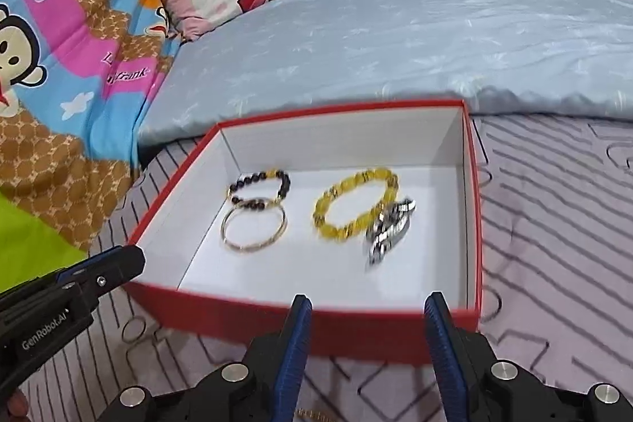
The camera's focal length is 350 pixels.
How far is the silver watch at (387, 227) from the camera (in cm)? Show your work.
Real size ≈ 5.1 cm
Edges: (369, 249), (412, 199)
Apparent size = √((412 - 369)² + (249 - 199)²) = 66 px
Depth = focal length · real size / apparent size = 350 · 5.1 / 66 = 27.0 cm
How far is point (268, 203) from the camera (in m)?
0.307
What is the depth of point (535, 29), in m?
0.447
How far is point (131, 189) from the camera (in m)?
0.384
